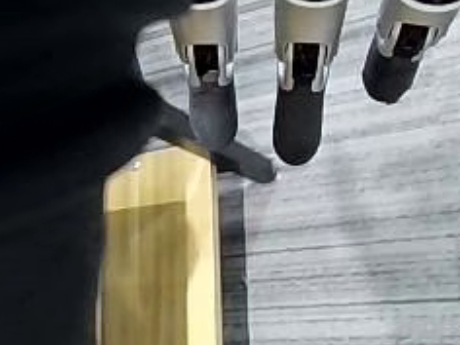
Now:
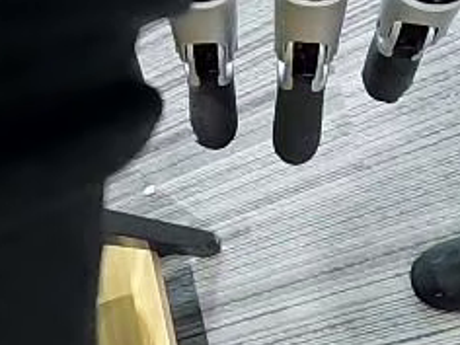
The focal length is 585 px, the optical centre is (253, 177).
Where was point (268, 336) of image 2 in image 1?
[306, 270]
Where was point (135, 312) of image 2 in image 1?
[185, 220]
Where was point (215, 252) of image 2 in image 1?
[270, 179]
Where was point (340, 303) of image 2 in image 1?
[385, 251]
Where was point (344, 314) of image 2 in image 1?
[387, 263]
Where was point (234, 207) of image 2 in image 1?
hidden
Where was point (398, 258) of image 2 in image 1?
[455, 218]
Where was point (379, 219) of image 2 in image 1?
[443, 177]
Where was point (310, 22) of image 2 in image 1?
on the gripper
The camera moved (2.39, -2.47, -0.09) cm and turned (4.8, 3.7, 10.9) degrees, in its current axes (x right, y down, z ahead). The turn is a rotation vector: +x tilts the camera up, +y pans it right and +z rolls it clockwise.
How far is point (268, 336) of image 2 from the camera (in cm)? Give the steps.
Same point in image 1: (306, 270)
Lens distortion: small
Corrected for the turn = (306, 270) rotated by (-4.8, -3.7, -10.9) degrees = (290, 312)
Disparity in y = 312 - 336 = -24 px
Pixels from centre = 312 - 177 = 135 px
Depth = (focal length * move down - pixels from centre * move ahead) / disparity = (585 * (-2.47) - 135 * (-0.09)) / (-24) = (-1444.95 - (-12.15)) / (-24) = -1432.8 / (-24) = 59.7 cm
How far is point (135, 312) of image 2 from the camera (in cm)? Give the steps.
Same point in image 1: (185, 220)
Lens distortion: small
Corrected for the turn = (185, 220) rotated by (-4.8, -3.7, -10.9) degrees = (160, 286)
Disparity in y = 286 - 312 = -26 px
Pixels from centre = 286 - 177 = 109 px
Depth = (focal length * move down - pixels from centre * move ahead) / disparity = (585 * (-2.47) - 109 * (-0.09)) / (-26) = (-1444.95 - (-9.81)) / (-26) = -1435.14 / (-26) = 55.2 cm
